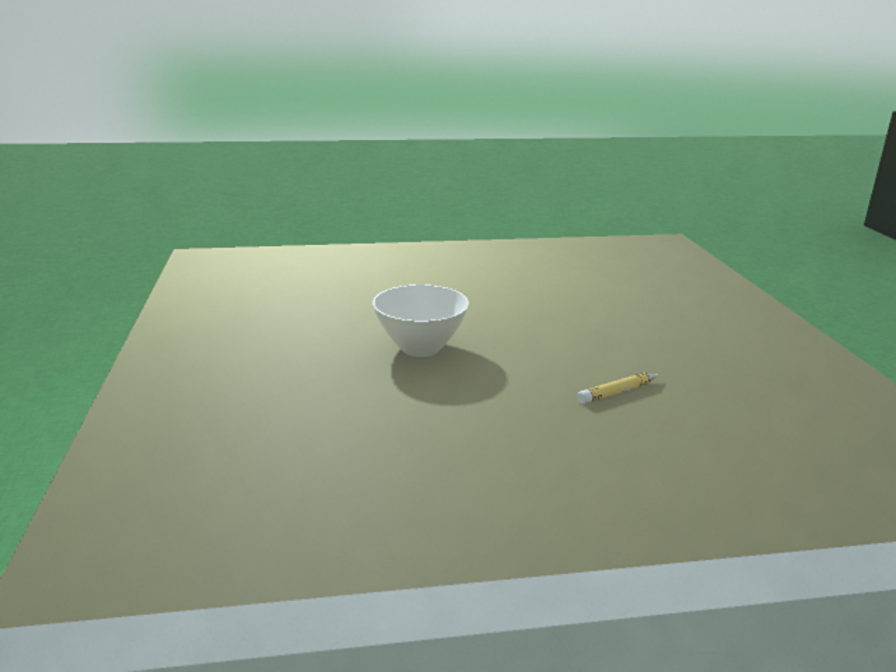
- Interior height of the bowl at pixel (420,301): 5cm
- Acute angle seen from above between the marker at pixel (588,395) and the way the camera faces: 59 degrees
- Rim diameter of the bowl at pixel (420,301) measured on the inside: 10cm
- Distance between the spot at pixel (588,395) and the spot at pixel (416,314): 24cm
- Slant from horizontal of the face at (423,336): 63 degrees
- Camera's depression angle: 25 degrees
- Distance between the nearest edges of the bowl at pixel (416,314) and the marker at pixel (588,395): 15cm
